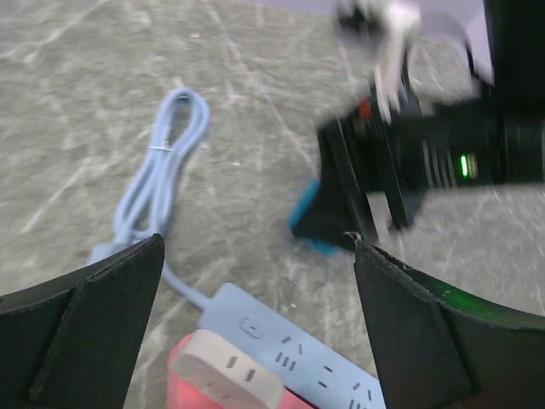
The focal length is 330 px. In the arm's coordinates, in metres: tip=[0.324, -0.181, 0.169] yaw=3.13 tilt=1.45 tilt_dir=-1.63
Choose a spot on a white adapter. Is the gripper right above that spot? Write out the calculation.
White adapter: pixel (224, 374)
Going straight down, the gripper lands at: (192, 320)
Gap right in the image: about 0.007 m
Gap up in the image: about -0.047 m
Image right, in the arm's axes = (cos(yaw), sin(yaw)) = (cos(3.13), sin(3.13)) = (-1.000, 0.012)
Image up, in the arm's axes = (-sin(yaw), cos(yaw)) = (-0.012, -1.000)
Move = gap right * image right + gap up * image up = 0.007 * (-1.000, 0.012) + (-0.047) * (-0.012, -1.000) = (-0.006, 0.047) m
Goal = tip + move = (0.324, -0.181) + (-0.006, 0.047) = (0.318, -0.134) m
Distance to move = sqrt((-0.006)^2 + 0.047^2) = 0.047 m
Lined up (within 0.02 m)? 0.047 >= 0.02, so no
